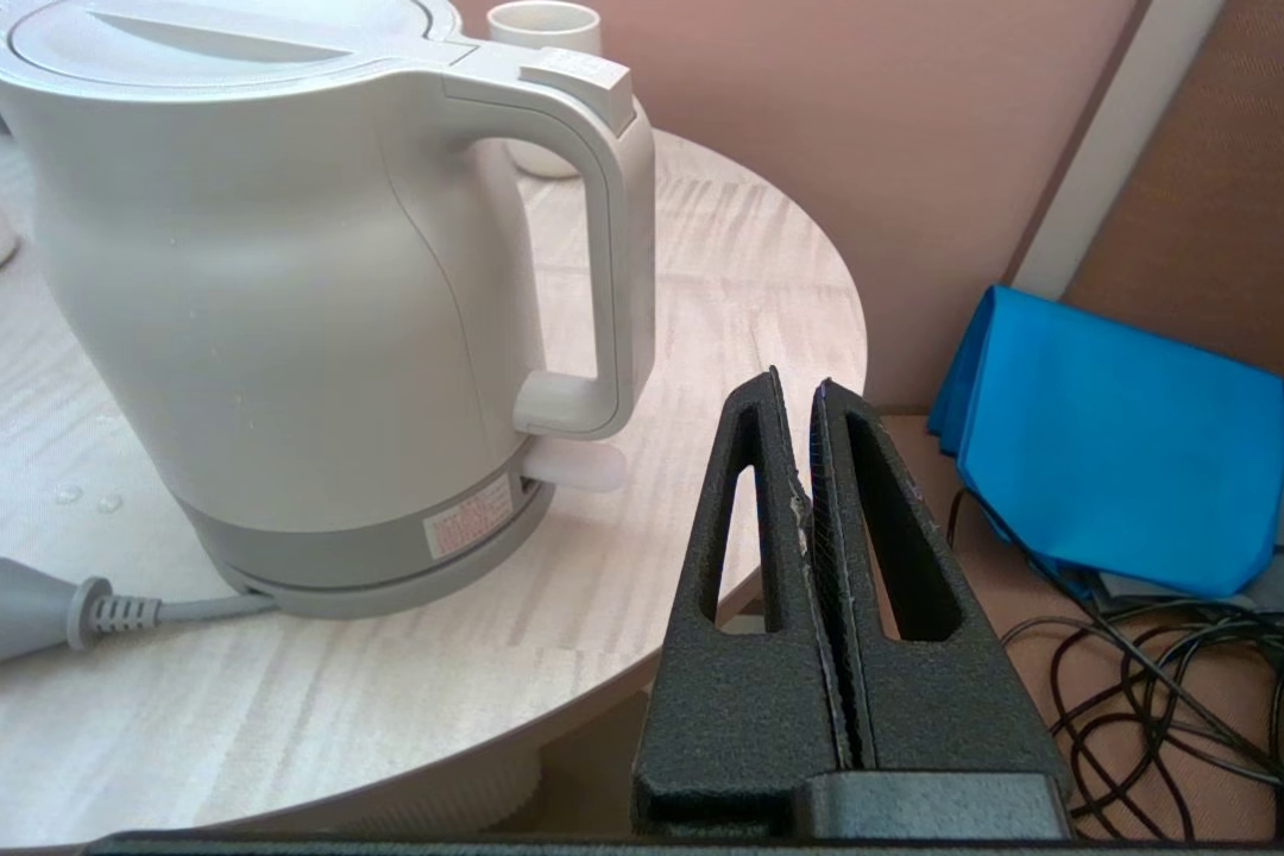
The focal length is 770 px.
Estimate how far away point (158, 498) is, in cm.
32.0
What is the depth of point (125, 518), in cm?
31.2
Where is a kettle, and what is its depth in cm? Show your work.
Position in the image: (303, 285)
Edges: (67, 320), (654, 259)
Span in pixels = √((654 - 67)² + (320 - 259)²) = 590 px
True span ≈ 15.5 cm
Distance from the camera = focal length · true span / span in pixels = 770 · 15.5 / 590 = 20.2 cm
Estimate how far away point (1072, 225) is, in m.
0.731
